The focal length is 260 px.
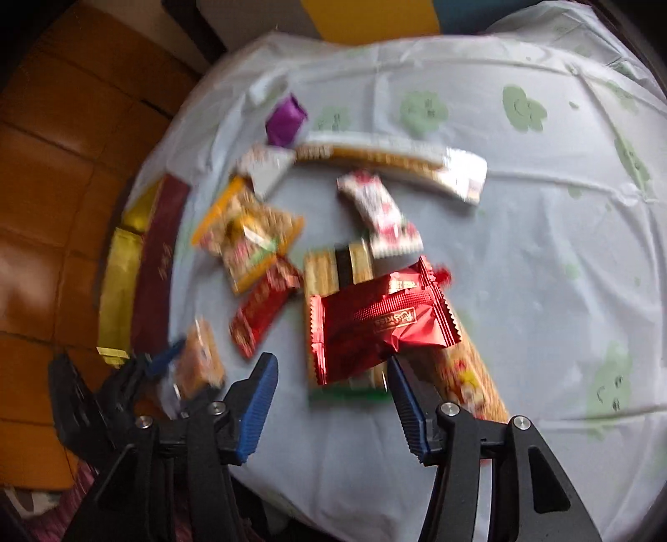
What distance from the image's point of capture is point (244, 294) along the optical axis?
0.216m

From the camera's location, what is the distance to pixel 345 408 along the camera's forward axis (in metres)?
0.158

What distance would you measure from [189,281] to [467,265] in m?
0.276

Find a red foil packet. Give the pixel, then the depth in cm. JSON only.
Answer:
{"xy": [375, 321], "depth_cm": 12.7}

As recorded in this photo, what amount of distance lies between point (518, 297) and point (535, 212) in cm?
6.3

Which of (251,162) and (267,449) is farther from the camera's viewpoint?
(251,162)

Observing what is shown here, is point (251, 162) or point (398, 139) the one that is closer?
point (398, 139)

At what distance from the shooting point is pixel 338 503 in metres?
0.142

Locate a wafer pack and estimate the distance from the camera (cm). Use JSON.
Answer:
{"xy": [324, 270], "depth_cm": 16.8}

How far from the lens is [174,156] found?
16.07 inches

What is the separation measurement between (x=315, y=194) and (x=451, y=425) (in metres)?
0.194

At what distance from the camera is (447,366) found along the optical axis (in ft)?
0.377

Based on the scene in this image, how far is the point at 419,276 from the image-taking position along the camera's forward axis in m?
0.129

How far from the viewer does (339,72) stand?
0.755 ft

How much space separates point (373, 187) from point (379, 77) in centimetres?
16.5

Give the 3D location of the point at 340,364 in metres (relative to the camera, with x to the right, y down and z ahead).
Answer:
(0.005, 0.039, 0.133)

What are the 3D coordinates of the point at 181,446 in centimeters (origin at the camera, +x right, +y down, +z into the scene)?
(-4.8, 5.0, 6.0)

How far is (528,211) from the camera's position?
12.9 cm

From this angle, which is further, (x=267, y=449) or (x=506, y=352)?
(x=267, y=449)
